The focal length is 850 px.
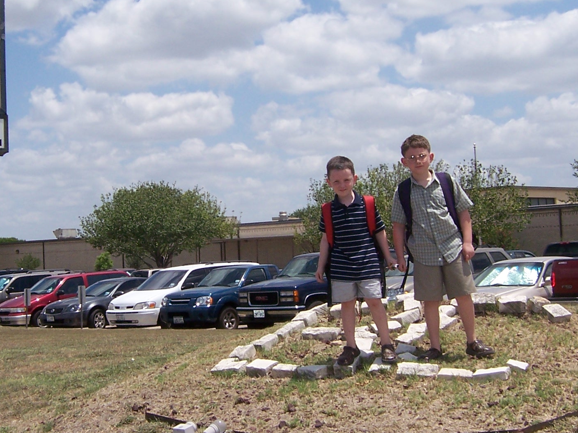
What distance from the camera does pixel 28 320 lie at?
74.7ft

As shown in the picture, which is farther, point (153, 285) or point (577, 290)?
point (153, 285)

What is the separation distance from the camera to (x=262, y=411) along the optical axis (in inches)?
238

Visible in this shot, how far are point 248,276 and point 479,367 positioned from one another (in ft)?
42.2

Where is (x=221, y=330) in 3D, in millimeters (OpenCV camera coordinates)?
(-1406, 2347, 17549)

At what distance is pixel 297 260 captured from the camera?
18.6 m

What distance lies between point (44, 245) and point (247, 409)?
59.0 meters

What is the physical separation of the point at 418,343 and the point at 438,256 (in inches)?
41.4

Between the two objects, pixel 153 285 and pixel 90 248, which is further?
pixel 90 248

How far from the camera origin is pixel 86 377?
29.6 ft

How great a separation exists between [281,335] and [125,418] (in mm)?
1995

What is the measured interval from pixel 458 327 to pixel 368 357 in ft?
4.56

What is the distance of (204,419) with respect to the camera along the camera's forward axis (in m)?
6.03

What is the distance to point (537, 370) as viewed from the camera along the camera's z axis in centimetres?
635

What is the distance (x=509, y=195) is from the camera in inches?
1503

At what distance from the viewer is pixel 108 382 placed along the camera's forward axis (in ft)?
27.4

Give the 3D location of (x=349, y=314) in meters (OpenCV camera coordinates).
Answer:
(0.45, 0.75, 6.65)

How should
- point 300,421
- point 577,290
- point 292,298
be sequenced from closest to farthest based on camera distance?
point 300,421 < point 577,290 < point 292,298

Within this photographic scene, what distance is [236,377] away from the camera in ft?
22.8

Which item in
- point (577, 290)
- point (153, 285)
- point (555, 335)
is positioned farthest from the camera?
point (153, 285)

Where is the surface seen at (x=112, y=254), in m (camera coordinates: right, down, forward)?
(-11.20, 2.39, 53.28)

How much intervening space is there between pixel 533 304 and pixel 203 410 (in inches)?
139

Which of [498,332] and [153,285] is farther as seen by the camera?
[153,285]
